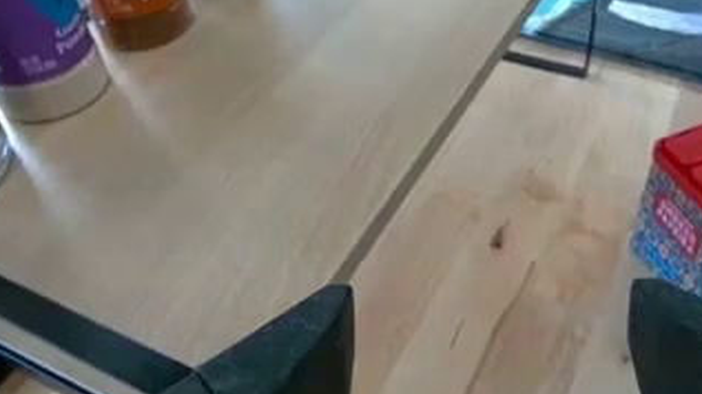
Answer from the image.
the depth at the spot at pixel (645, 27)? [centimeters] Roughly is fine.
56 cm.
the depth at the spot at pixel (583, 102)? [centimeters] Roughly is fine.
51 cm.
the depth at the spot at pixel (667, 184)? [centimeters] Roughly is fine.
36 cm.
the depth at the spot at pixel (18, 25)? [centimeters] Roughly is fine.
29 cm.
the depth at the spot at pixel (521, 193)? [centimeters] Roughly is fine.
46 cm.
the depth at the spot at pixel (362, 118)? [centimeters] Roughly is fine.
30 cm.
